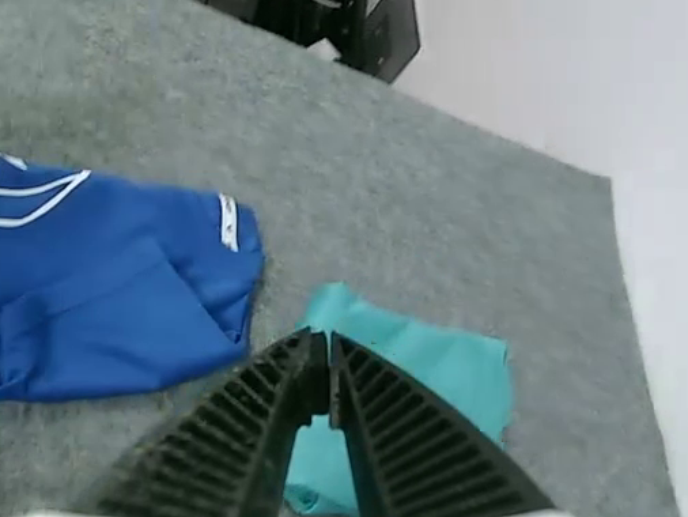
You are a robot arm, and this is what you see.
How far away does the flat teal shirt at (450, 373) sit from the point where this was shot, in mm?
451 mm.
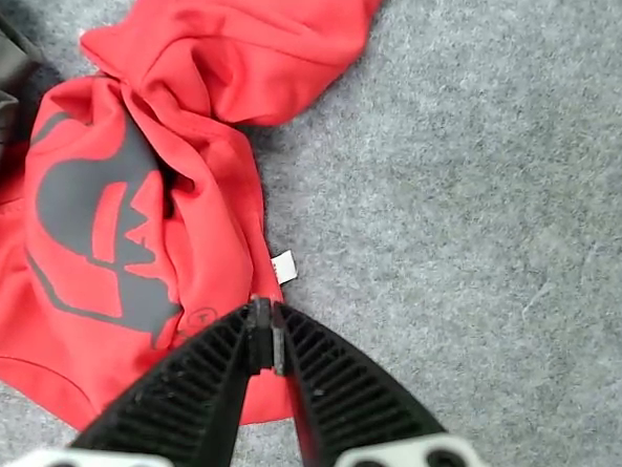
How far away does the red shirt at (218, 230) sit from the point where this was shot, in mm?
175 mm.
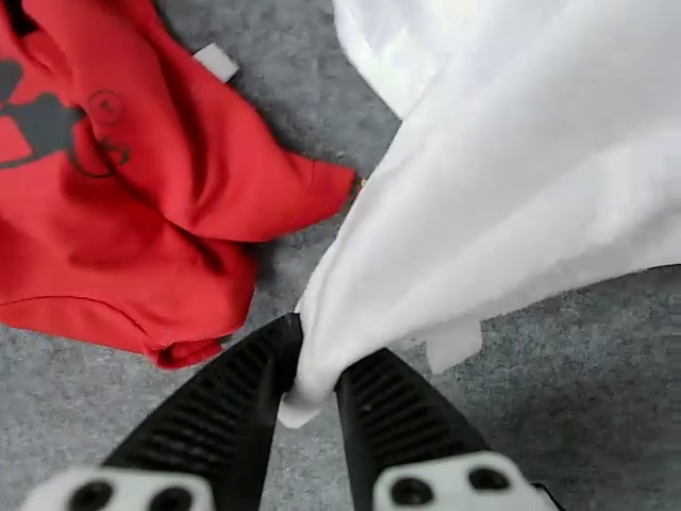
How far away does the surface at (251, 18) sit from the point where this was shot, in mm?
198 mm.
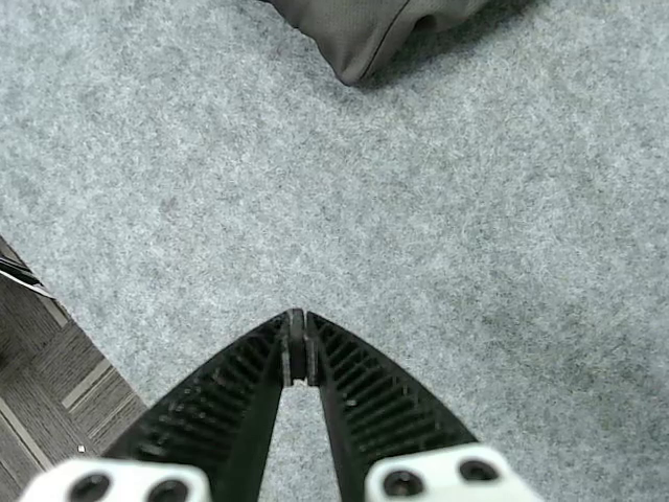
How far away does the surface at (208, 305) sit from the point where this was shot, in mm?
243 mm.
